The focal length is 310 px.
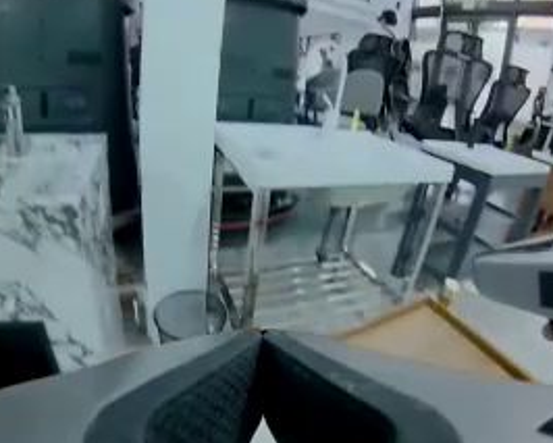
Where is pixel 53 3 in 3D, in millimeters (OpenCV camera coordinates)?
(-724, -694, 725)

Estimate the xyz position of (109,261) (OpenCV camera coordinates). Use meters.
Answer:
(-0.434, 0.112, 0.759)

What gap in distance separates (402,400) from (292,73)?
4.339ft

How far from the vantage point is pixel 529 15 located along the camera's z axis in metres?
3.563

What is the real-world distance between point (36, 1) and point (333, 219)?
1.296m

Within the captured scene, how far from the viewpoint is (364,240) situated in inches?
63.78

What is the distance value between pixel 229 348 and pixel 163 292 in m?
1.025

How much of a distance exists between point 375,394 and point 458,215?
1.822m

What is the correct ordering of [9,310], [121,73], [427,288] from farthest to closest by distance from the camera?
1. [427,288]
2. [121,73]
3. [9,310]

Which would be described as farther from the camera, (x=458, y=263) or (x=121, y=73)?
(x=458, y=263)

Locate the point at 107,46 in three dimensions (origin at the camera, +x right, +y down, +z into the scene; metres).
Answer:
(-0.582, -0.593, 0.886)

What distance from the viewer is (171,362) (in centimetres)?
8.6

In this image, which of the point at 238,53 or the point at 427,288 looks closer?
the point at 238,53

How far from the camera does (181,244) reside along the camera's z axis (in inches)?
38.62

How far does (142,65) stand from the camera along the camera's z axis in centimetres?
69.4

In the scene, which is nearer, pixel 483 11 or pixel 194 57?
pixel 194 57

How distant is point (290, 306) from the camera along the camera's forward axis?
132.5 centimetres

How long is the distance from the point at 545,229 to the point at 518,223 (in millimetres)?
844

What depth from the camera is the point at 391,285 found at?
132.4 cm

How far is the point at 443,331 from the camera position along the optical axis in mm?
458

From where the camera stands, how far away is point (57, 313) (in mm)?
450

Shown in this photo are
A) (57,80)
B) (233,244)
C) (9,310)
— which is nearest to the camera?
(9,310)

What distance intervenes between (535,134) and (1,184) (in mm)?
4788
